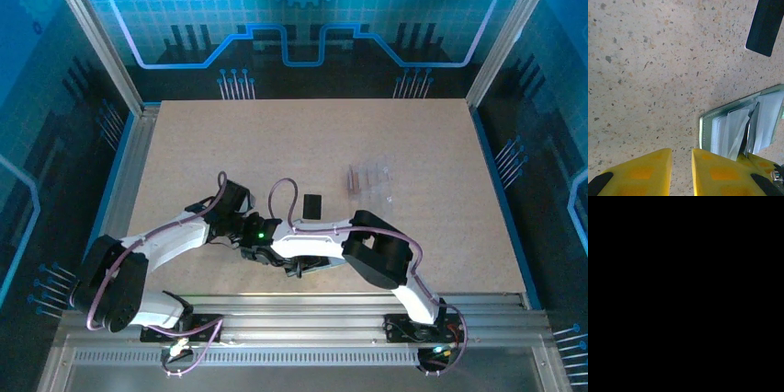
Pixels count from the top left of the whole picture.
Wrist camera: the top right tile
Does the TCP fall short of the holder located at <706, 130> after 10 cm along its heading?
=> nope
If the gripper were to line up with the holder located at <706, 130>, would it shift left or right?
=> right
